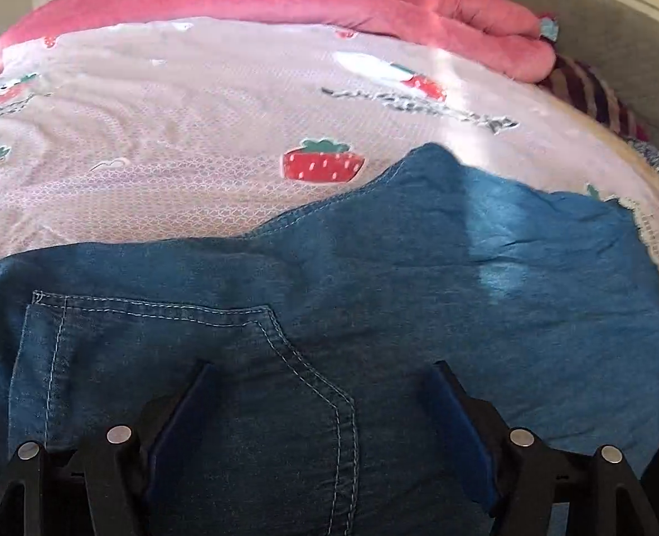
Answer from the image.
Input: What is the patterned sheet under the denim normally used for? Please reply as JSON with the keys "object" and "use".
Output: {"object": "patterned sheet", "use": "covering a bed or mattress"}
Input: Measured from the camera, is the strawberry-print bedsheet seen at 151,149 farther than the rolled pink quilt seen at 319,4?
Output: no
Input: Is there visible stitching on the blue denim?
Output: Yes, there is pale stitching.
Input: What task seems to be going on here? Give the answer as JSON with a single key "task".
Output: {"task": "handling a denim garment laid out on a bed, possibly to fold or straighten it"}
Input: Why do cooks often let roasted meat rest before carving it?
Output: Resting helps the meat hold on to its juices, so it stays moist when cut.
